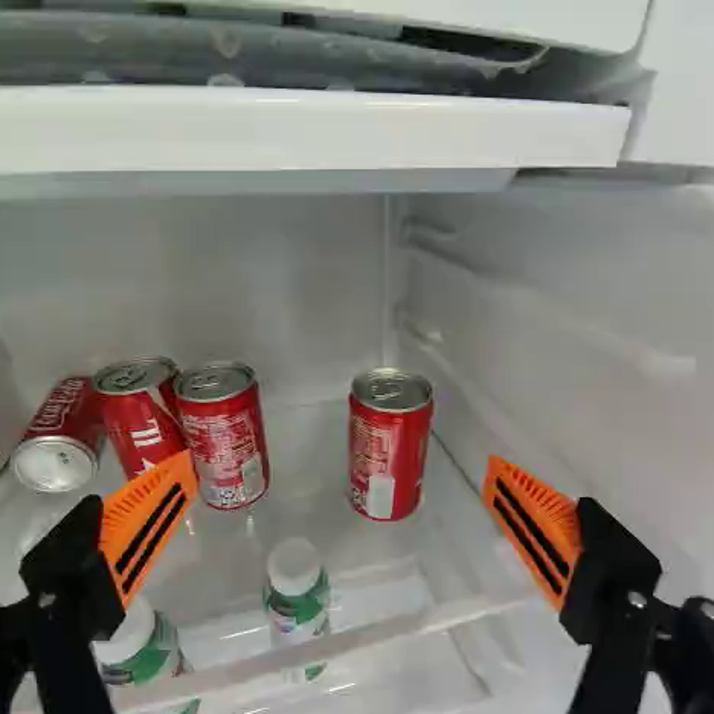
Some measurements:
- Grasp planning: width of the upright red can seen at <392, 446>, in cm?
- 5.4 cm
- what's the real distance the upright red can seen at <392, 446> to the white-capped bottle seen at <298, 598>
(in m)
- 0.142 m
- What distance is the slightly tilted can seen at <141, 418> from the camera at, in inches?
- 9.9 in
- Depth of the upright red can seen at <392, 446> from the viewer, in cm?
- 24.0 cm
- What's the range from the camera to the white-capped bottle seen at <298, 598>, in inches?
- 10.8 in
